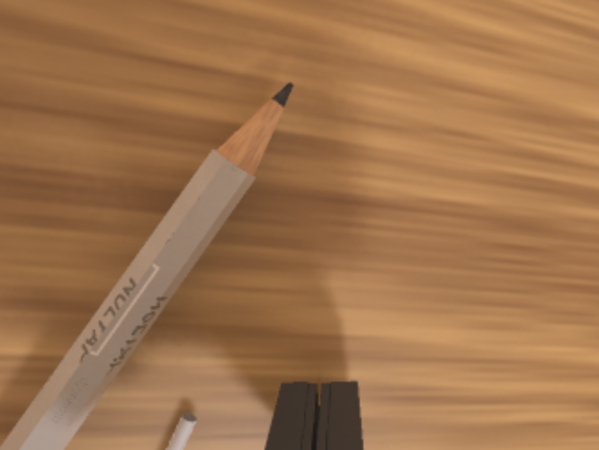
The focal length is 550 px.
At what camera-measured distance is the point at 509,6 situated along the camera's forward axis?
10.9 cm

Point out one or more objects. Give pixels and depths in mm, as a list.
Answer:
- pencil (119,324): 100 mm

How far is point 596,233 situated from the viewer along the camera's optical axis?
0.128 m

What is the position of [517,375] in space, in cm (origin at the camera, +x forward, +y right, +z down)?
(13.2, 5.3, 3.6)

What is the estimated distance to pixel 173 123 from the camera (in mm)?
102

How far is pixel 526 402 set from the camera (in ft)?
0.443

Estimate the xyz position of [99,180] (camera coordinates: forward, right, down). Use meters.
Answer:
(0.102, -0.035, -0.008)

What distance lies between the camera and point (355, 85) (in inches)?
4.20

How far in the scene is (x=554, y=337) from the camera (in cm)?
13.2

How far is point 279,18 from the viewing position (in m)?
0.101

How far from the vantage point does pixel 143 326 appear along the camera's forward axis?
4.01 inches
